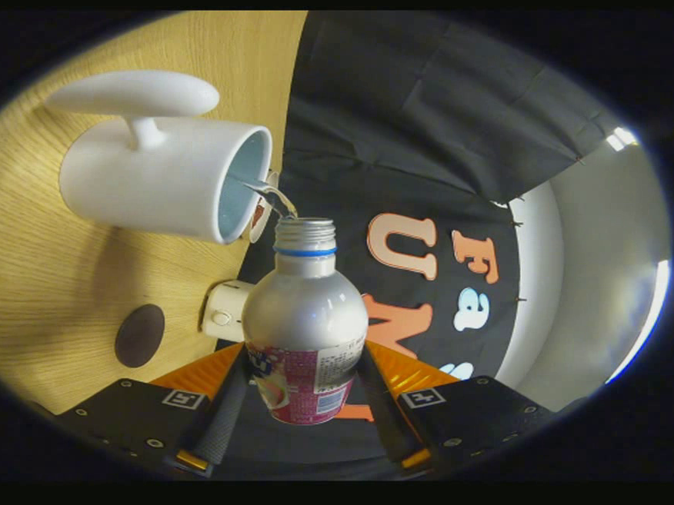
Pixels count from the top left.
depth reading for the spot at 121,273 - 15 centimetres
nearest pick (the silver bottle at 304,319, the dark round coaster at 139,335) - The silver bottle
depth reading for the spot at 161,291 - 23 centimetres
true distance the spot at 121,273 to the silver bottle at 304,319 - 16 centimetres
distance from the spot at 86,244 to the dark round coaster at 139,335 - 15 centimetres
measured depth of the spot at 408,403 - 7 centimetres
